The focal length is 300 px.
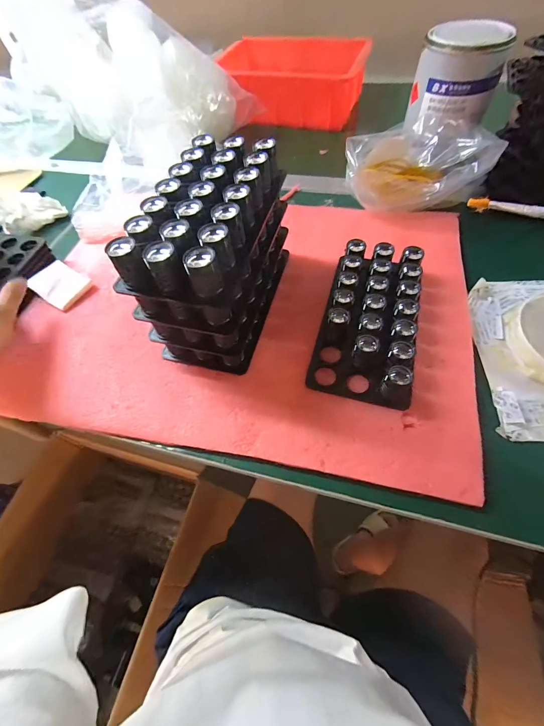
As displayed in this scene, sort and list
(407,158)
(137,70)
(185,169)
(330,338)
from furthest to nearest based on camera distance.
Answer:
1. (137,70)
2. (407,158)
3. (330,338)
4. (185,169)

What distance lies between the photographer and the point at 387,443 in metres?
0.273

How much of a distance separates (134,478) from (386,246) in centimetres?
91.0

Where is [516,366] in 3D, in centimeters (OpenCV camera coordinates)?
(24.9, 0.4, 31.0)

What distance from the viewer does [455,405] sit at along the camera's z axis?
0.279 m

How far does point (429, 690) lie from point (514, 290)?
56.1 cm

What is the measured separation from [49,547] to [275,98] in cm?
109.7

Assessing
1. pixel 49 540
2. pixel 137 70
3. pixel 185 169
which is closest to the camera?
pixel 185 169

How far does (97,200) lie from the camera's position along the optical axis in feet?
1.379

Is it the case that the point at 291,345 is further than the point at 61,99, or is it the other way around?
the point at 61,99

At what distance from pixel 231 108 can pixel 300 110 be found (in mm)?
142

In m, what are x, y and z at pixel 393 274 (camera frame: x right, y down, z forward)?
(0.133, -0.097, 0.332)

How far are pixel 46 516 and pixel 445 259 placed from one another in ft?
3.298

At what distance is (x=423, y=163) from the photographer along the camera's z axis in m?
0.407

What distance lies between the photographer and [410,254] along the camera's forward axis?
342 mm

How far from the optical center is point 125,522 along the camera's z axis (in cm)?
83.5

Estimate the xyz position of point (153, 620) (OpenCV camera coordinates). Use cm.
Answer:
(-22.1, 48.1, 56.8)

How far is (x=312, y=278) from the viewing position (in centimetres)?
38.5

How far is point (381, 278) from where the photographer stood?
324 mm

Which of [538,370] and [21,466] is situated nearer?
[538,370]

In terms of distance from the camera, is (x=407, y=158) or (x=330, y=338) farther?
(x=407, y=158)

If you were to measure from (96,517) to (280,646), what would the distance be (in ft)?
2.340

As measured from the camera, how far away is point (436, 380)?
0.296m
